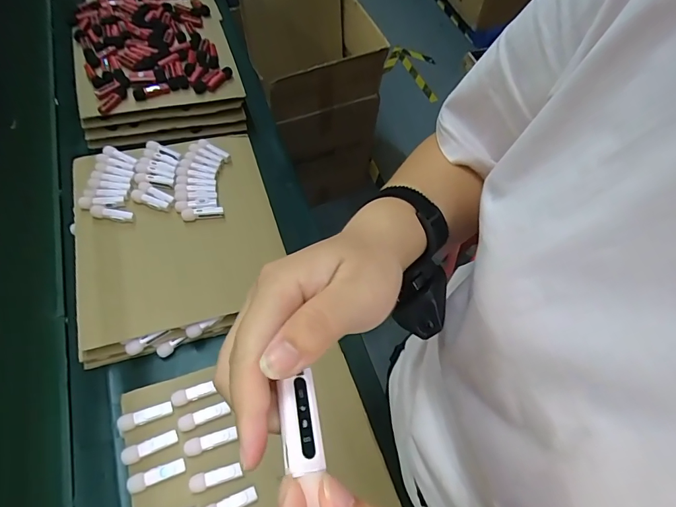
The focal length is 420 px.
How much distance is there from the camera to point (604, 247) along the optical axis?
19.7 centimetres

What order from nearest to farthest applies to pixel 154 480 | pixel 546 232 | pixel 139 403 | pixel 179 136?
pixel 546 232
pixel 154 480
pixel 139 403
pixel 179 136

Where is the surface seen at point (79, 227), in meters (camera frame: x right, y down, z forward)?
(-0.391, -0.040, 0.613)

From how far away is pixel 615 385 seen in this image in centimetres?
19.1

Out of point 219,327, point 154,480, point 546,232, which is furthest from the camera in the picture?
point 219,327

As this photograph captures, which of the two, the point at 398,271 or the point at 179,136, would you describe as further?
the point at 179,136

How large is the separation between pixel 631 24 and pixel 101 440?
633 millimetres

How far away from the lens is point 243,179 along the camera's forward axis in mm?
723

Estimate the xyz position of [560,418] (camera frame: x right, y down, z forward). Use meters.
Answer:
(0.109, 0.081, 0.212)

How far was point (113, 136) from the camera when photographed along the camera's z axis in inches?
29.92

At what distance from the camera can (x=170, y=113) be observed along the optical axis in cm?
77.7

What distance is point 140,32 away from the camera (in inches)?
32.03

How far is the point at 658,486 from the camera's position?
172 millimetres

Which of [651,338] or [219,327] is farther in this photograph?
[219,327]

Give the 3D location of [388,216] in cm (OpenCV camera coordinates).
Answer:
(3.1, -2.3, 26.2)

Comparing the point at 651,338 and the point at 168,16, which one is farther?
the point at 168,16

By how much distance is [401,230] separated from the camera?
0.853ft

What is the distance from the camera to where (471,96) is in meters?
0.309

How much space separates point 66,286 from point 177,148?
28.9 centimetres

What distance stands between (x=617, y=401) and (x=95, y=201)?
683mm

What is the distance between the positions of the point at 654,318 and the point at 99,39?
3.231 feet

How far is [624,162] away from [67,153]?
2.814 feet

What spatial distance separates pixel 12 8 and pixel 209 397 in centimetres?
127.9
